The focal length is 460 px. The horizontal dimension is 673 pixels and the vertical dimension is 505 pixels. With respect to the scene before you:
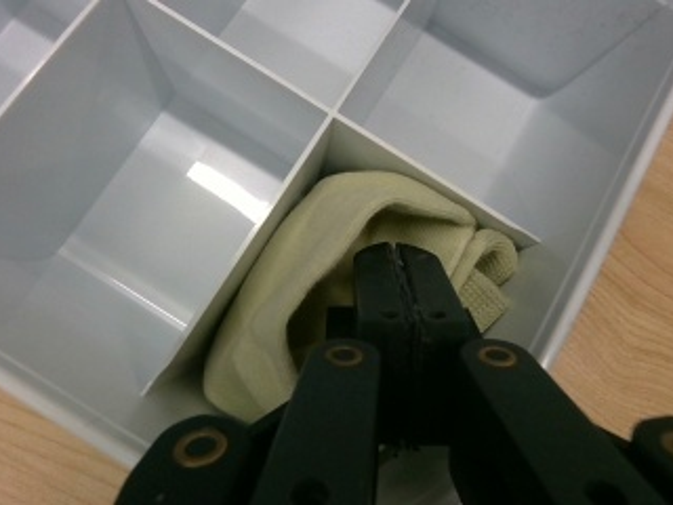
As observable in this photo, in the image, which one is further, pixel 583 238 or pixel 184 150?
pixel 184 150

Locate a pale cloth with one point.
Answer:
(329, 285)

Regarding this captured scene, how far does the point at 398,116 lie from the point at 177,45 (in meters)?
0.08

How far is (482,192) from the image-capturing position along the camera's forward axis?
16.5 centimetres

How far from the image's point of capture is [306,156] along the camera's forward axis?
107 millimetres

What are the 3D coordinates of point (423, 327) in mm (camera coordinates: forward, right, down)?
(75, 14, 12)

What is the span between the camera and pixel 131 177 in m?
0.16

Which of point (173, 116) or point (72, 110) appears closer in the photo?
point (72, 110)

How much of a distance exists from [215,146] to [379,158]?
0.09 m

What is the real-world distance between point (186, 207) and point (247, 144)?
30 mm

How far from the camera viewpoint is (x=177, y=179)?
0.16 meters

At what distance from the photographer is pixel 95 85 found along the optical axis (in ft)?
0.41

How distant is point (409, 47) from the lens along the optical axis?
0.16m

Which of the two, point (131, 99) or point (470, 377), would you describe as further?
point (131, 99)

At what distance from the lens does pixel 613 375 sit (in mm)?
162

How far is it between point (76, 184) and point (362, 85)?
9.2 cm

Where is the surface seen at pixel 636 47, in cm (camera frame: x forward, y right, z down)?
(12.4, 8.4, -5.7)

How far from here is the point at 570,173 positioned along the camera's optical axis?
0.389 feet
